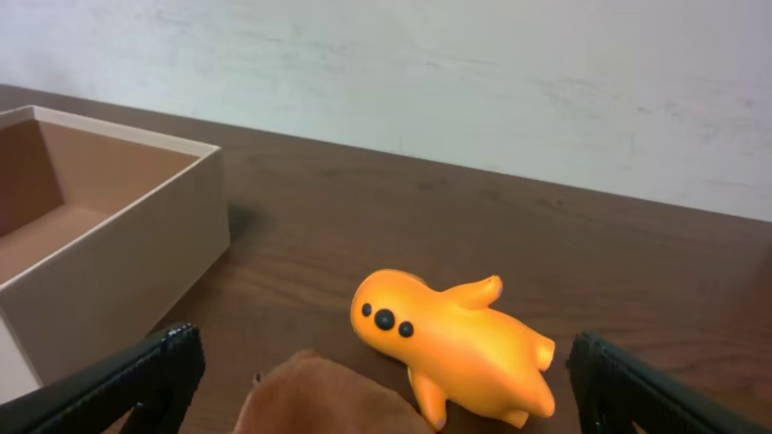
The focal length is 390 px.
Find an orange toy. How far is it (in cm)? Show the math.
Position in the image: (473, 353)
Endpoints: (379, 350), (553, 350)
Apparent span = 553 − 379 = 174 px
Physical span ≈ 11.4 cm
Distance = focal length × physical span ÷ apparent span = 390 × 11.4 ÷ 174 = 25.6 cm
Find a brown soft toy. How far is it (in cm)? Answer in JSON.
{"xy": [311, 398], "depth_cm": 19.3}
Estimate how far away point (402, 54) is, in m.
0.542
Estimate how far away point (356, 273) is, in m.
0.373
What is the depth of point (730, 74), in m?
0.499
